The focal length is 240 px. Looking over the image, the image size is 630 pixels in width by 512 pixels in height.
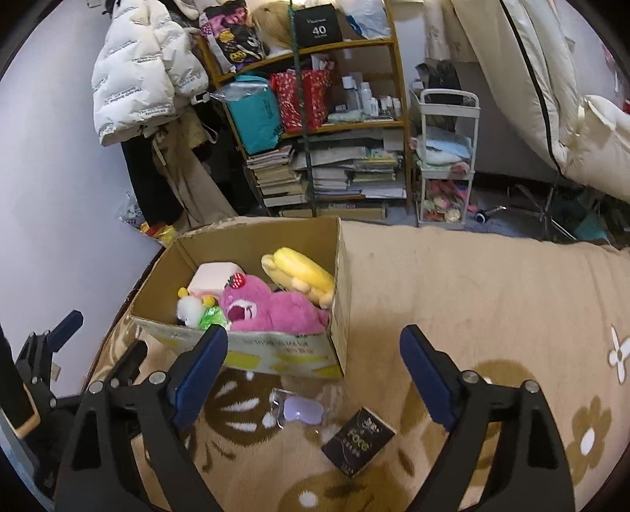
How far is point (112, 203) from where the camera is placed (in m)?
0.853

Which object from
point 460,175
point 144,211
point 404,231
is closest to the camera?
point 404,231

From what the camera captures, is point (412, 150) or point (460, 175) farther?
point (412, 150)

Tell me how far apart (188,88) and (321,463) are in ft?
3.445

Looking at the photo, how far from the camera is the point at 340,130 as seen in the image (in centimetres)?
85.1

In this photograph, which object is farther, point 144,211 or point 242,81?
point 144,211

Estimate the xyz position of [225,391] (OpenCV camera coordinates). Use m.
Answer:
(-0.112, 0.166, 0.263)

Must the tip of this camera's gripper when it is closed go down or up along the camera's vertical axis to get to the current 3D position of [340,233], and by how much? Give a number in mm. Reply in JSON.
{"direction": "up", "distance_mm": 65}

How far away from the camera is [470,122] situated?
711mm

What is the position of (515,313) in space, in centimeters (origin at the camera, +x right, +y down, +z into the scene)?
(26.8, 6.9, 23.4)

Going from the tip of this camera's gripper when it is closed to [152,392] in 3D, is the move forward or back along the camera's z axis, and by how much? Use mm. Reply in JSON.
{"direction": "back", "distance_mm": 70}

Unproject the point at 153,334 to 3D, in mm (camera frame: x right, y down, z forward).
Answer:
(-199, 91, 243)

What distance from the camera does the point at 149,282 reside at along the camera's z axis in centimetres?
26.5

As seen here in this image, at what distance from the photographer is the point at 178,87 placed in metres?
0.602

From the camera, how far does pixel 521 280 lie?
262 mm

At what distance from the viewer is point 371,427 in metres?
0.183

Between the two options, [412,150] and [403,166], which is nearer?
[412,150]

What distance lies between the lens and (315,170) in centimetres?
97.6

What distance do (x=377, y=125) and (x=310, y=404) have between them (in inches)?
34.52

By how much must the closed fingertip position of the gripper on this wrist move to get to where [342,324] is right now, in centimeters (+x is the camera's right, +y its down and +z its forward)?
(2.7, 2.6, 10.3)

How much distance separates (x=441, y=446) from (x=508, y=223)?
1065 millimetres

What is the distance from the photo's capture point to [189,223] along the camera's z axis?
1.064m

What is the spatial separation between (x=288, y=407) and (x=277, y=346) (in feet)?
0.302

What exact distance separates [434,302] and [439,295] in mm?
13

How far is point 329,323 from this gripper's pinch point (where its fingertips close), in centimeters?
4.6

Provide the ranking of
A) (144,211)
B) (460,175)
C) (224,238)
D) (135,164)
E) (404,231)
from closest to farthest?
(224,238) → (404,231) → (460,175) → (135,164) → (144,211)

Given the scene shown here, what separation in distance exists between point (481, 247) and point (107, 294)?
1.429 metres
